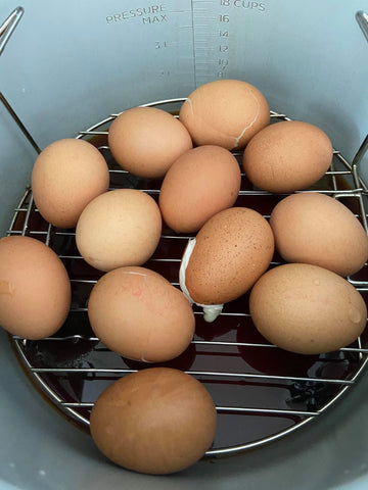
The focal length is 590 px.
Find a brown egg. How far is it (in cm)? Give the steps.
Position in the image: (154, 421)
Edge pixels: (90, 426), (216, 417)
Apparent span = sqrt((216 - 90)**2 + (426 - 417)**2) = 126 px
True span ~ 5.8 cm
Depth = focal length * true span / apparent span = 590 * 5.8 / 126 = 27.2 cm
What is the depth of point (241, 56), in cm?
38.0
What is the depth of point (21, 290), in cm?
28.9
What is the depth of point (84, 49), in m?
0.37
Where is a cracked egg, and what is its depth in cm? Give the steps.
Position in the image: (225, 113)
Edge pixels: (179, 118), (269, 108)
Apparent span = sqrt((269 - 179)**2 + (118 - 108)**2) = 91 px
True span ~ 5.2 cm
Depth = focal length * true span / apparent span = 590 * 5.2 / 91 = 33.7 cm
